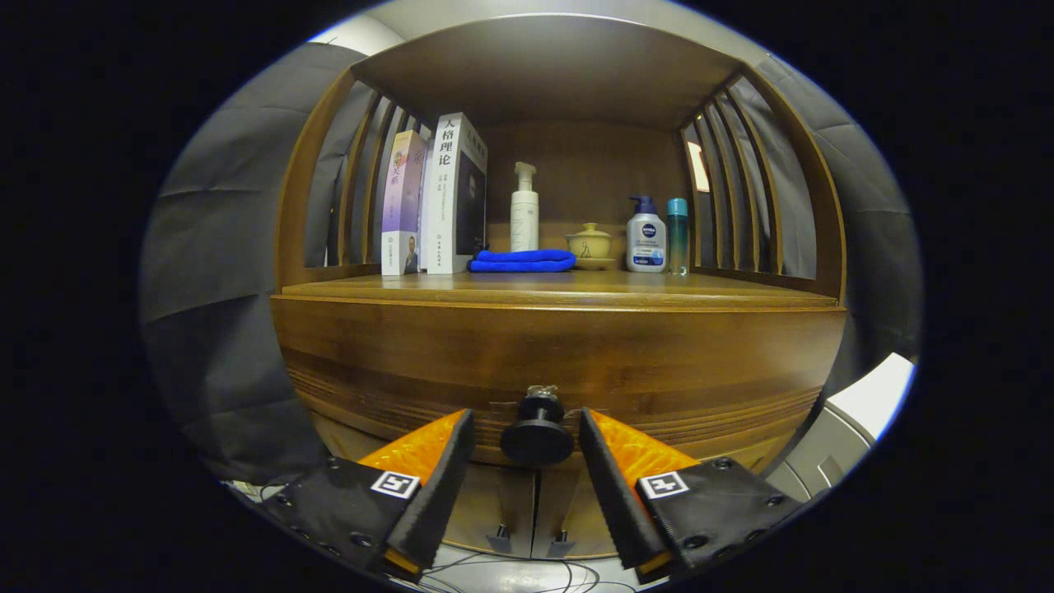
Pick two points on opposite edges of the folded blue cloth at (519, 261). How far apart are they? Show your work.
Real span ~ 13.6 cm
Endpoints: (471, 261), (575, 261)
Span in the image = 575 - 471 = 104 px
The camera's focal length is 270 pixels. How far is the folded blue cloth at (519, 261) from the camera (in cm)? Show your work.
Distance = focal length * real span / span in the image = 270 * 13.6 / 104 = 35.3 cm
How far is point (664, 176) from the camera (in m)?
0.433
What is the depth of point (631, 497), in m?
0.059
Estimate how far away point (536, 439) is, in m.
0.114
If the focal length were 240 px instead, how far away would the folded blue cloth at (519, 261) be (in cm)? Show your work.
Distance = focal length * real span / span in the image = 240 * 13.6 / 104 = 31.4 cm
